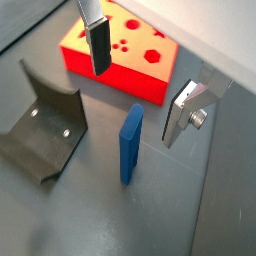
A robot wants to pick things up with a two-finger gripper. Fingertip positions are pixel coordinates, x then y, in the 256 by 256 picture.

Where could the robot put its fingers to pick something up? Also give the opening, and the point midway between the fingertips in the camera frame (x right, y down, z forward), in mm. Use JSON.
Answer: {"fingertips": [[117, 132], [145, 148]], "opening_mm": 38, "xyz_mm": [8, 11, 197]}

